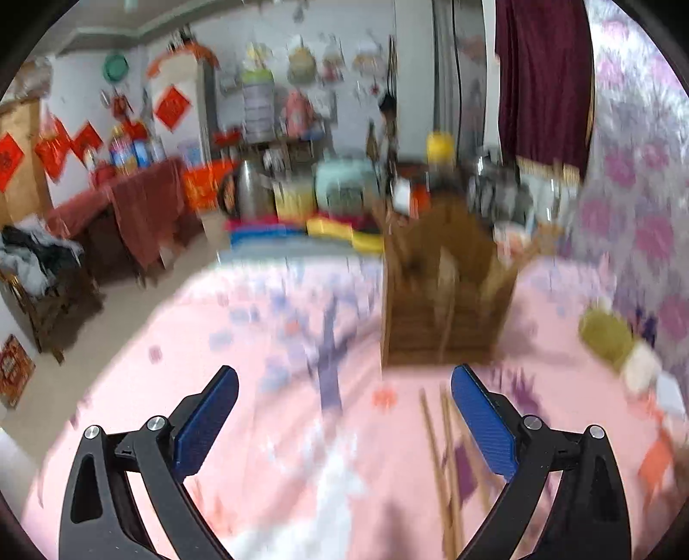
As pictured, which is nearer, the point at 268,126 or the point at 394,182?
the point at 394,182

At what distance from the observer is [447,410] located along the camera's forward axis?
253mm

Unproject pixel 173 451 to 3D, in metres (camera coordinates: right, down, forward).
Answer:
(-0.051, 0.047, 0.056)

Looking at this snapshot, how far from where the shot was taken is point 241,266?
60.3cm

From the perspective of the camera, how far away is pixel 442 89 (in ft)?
5.137

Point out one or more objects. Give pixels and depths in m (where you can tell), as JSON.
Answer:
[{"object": "pink flowered tablecloth", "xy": [259, 345], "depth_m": 0.350}, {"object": "olive-green cloth", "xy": [607, 336]}, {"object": "wooden utensil holder", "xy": [444, 292], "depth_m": 0.253}]

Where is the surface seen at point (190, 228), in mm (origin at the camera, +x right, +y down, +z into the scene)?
(-1273, -532, 1850)

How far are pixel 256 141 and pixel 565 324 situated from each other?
210.6cm

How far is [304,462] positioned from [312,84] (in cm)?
243.4

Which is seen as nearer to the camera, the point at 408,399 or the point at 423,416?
the point at 423,416

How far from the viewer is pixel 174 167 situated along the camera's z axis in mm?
1469

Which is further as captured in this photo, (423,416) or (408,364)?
(408,364)

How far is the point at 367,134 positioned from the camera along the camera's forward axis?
79.10 inches

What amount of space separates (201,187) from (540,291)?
2015mm

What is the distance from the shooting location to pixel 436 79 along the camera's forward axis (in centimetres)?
151.7

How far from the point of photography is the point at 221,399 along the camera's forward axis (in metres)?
0.091

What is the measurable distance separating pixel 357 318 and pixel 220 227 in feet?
5.495

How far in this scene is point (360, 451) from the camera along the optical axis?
219mm
